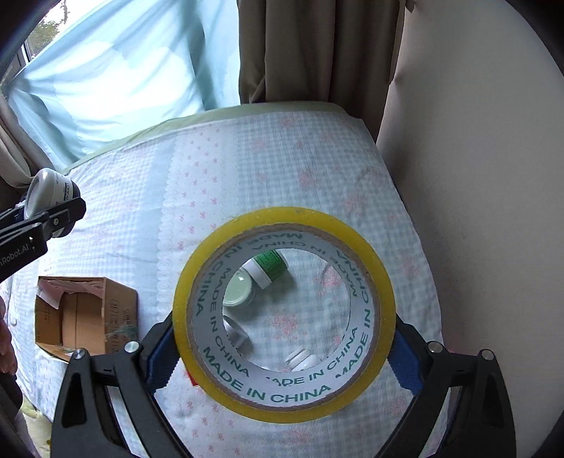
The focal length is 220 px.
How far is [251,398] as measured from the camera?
0.076m

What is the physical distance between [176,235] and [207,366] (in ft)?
1.275

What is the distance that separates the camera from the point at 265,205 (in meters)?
0.429

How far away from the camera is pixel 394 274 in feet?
1.171

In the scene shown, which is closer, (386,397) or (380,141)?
(386,397)

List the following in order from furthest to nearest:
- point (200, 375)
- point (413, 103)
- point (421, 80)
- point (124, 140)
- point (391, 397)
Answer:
1. point (124, 140)
2. point (413, 103)
3. point (421, 80)
4. point (391, 397)
5. point (200, 375)

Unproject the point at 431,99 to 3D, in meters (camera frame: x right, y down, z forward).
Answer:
(0.381, -0.362, 0.362)

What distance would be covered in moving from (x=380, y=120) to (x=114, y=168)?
0.921m

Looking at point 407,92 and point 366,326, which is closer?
point 366,326

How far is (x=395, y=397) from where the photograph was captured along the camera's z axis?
0.264 m

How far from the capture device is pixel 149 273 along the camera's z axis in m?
0.383

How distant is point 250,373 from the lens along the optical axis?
0.094m

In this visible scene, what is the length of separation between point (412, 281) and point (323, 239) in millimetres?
356

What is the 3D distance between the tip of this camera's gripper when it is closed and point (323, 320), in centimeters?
23.7

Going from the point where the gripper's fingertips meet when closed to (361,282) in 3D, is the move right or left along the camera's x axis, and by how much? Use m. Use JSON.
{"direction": "right", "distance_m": 0.034}

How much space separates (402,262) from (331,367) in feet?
1.119

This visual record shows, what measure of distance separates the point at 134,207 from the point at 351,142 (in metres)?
0.579

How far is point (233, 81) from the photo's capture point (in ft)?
2.238

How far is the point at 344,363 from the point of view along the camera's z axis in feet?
0.293

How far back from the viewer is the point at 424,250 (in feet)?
1.779

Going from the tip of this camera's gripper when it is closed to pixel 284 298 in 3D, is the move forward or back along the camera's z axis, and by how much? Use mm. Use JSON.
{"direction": "forward", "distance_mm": 227}

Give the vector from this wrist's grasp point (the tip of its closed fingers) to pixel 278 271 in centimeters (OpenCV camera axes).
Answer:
(-0.7, 1.1, 21.0)

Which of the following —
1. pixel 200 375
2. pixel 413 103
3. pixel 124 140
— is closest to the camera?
pixel 200 375

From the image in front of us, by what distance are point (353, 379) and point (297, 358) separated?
27.2 centimetres

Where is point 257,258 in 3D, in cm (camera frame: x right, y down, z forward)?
(-3.7, 2.6, 32.2)

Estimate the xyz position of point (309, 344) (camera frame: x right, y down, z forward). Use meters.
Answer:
(0.044, 0.168, 0.322)
